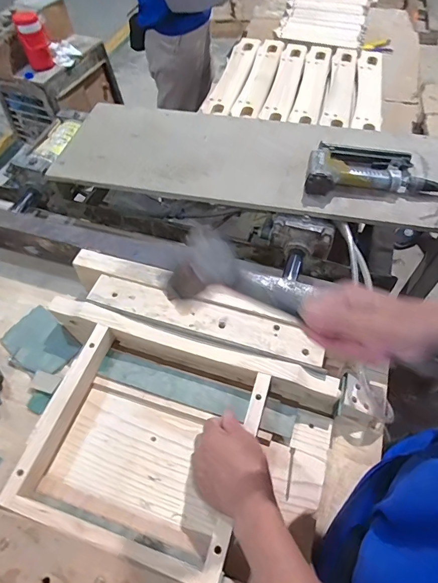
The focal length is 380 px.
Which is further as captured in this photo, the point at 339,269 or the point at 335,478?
the point at 339,269

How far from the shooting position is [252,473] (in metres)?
0.423

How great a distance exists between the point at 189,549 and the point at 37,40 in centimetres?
217.6

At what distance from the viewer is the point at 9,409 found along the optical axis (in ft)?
1.987

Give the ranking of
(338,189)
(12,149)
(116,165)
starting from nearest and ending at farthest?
(338,189) < (116,165) < (12,149)

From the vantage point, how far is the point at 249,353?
23.08 inches

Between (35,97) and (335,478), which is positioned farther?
(35,97)

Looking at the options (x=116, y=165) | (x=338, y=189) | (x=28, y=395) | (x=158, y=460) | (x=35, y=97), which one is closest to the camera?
(x=158, y=460)

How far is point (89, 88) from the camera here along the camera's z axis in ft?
7.008

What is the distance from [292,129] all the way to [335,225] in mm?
298

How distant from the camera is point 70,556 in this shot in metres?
0.441

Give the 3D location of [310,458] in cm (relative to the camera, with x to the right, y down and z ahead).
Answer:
(13.3, 24.2, 55.2)

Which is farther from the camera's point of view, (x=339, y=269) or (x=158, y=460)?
(x=339, y=269)

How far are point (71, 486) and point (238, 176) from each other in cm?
60.1

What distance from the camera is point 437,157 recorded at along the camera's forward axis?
784 millimetres

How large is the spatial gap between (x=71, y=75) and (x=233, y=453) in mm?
2117

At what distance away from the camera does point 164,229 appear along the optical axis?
0.823m

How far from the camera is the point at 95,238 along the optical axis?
28.01 inches

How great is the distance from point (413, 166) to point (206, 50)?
118.8cm

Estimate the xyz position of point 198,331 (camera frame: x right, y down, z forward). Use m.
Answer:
(-0.033, 0.064, 0.605)

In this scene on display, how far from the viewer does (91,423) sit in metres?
0.583

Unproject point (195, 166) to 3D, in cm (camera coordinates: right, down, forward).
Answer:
(-4.8, -25.6, 78.2)

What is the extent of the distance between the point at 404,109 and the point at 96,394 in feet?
4.305
